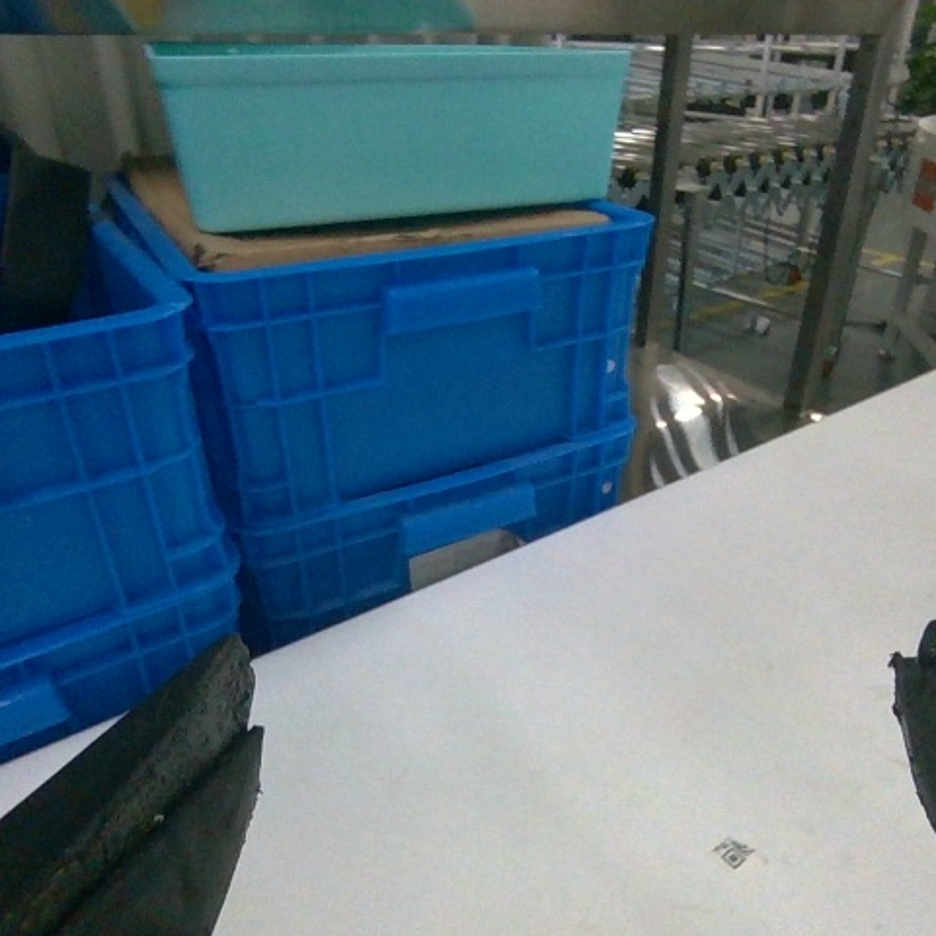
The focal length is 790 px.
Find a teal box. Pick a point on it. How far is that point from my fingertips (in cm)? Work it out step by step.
Where the fingertips would meet: pixel (584, 665), depth ~ 10.0 cm
Teal box: pixel (291, 135), depth ~ 47.9 cm
Ahead = object depth - fingertip depth = 47.9 - 10.0 = 37.9 cm
Right of the fingertips ~ -14.5 cm
Down from the fingertips ~ -23.7 cm
Straight-line distance = sqrt(ahead**2 + right**2 + down**2) = sqrt(37.9**2 + (-14.5)**2 + (-23.7)**2) = 47.0 cm
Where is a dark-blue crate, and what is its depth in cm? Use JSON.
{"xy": [361, 375], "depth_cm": 47.8}
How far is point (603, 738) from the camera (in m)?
0.411
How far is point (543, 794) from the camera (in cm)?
38.1
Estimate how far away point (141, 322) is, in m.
0.356
